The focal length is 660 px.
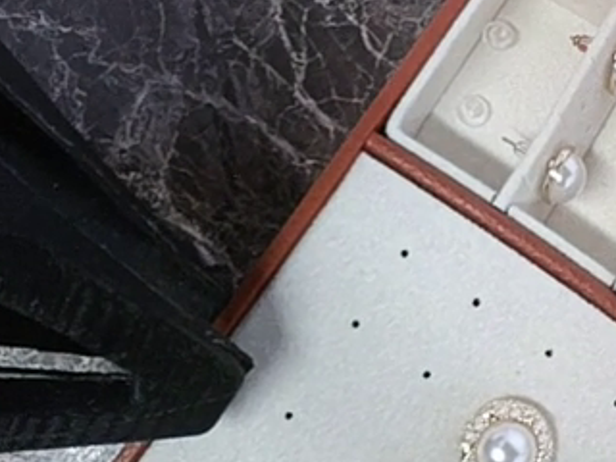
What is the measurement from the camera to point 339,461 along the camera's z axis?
103 mm

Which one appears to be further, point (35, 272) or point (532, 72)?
point (532, 72)

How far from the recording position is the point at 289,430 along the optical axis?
10.5cm

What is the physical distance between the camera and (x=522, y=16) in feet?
0.41

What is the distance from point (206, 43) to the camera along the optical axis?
0.15m

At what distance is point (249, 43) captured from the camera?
0.487ft

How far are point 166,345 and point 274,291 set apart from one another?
0.03m

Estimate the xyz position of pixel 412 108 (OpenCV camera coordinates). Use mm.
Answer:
(19, -22, 115)

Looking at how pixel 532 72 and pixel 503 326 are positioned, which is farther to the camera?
pixel 532 72

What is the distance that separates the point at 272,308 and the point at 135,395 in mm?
28

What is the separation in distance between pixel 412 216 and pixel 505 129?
1.20 inches

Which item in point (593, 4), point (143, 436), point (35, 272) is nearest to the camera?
point (35, 272)

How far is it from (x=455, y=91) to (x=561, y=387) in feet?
0.20

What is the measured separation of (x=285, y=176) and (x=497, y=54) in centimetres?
5.1

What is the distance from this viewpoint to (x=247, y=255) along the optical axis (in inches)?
5.41

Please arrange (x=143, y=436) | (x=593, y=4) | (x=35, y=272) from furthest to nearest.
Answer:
(x=593, y=4)
(x=143, y=436)
(x=35, y=272)

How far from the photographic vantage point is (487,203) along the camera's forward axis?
0.11 metres

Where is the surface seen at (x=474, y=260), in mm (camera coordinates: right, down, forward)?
(27, 5, 106)

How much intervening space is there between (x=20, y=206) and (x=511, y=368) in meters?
0.08

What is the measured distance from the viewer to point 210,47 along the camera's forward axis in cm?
15.0

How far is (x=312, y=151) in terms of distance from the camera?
0.458 ft

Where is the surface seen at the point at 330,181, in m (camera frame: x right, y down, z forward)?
(0.004, -0.008, 0.114)

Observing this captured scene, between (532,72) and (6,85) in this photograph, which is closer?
(6,85)
